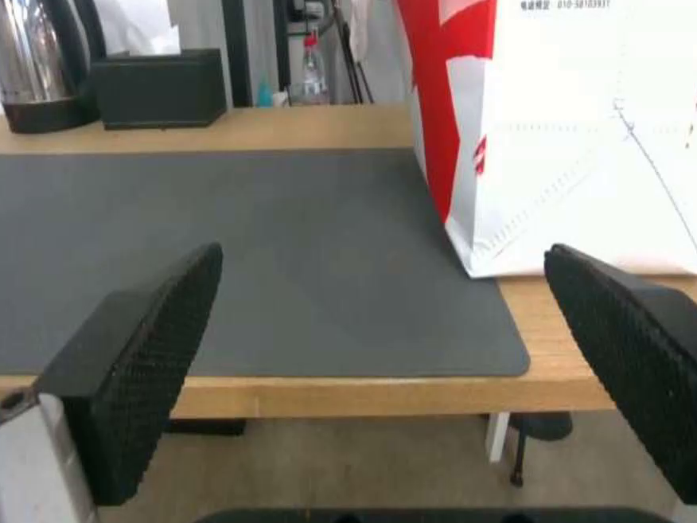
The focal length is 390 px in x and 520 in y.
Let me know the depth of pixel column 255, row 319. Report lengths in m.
0.277 meters.
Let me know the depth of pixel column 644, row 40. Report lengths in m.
0.246 meters.
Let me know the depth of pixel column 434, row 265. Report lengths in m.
0.326 meters.
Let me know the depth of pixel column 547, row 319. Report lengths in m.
0.269 meters.
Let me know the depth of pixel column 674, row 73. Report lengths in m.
0.250 meters.
